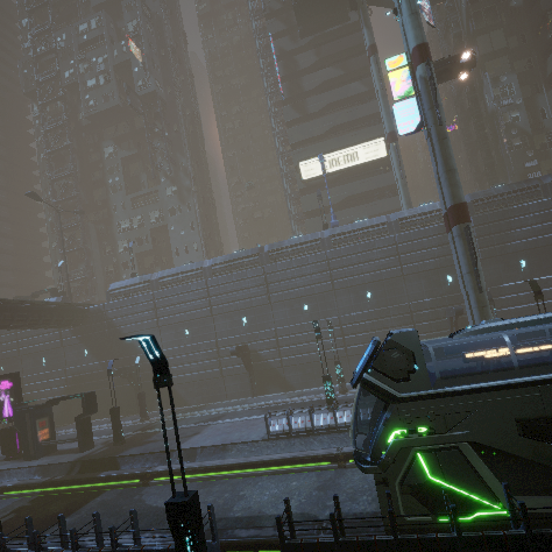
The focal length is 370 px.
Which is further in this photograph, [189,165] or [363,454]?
[189,165]

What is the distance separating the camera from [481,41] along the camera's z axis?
44065 mm

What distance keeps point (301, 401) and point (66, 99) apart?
59.0 metres

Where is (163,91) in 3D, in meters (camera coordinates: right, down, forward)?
(-16.64, -26.96, 56.76)

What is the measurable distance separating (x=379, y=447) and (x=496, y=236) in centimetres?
2776

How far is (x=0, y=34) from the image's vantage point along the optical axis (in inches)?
3032

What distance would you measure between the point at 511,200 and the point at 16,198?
78.1 metres

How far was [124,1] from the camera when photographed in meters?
56.9

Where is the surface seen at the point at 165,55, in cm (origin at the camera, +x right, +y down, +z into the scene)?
(-1646, -3258, 5771)

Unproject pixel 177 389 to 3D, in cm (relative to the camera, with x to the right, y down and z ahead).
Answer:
(-985, 1142, 3625)

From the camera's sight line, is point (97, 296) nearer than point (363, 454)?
No

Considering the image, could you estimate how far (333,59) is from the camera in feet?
163

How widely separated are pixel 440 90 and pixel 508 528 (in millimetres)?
64770

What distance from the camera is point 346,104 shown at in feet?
160

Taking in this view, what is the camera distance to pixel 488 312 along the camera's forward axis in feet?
61.9

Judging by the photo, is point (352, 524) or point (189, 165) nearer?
point (352, 524)

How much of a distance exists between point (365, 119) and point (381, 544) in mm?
47750

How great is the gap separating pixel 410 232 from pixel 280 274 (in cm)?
1192

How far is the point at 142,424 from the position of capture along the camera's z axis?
30029 millimetres

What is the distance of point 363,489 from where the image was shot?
44.6 ft

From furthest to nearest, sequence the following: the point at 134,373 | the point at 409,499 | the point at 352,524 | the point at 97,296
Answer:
the point at 97,296, the point at 134,373, the point at 352,524, the point at 409,499

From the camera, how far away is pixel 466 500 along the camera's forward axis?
28.1ft

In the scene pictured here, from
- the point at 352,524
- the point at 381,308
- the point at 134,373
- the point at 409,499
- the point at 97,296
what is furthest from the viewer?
the point at 97,296
